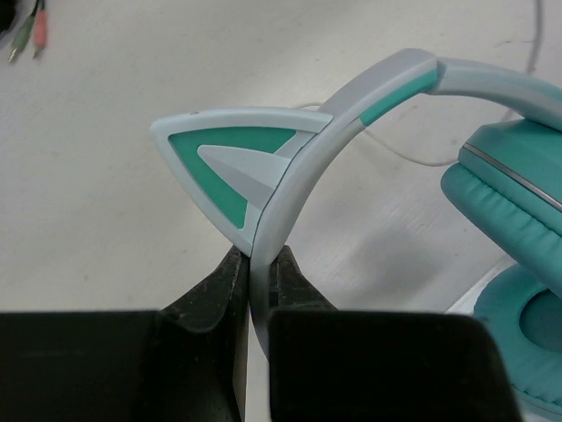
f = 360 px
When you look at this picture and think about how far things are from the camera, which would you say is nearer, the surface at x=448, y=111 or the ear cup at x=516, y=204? The ear cup at x=516, y=204.
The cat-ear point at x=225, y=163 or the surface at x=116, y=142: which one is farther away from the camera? The surface at x=116, y=142.
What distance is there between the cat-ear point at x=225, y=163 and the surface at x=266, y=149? 1.4 centimeters.
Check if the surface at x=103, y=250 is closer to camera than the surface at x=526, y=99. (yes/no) No.
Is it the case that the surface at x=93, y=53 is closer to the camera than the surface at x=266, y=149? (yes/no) No.
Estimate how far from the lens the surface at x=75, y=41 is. 33.2 centimeters.
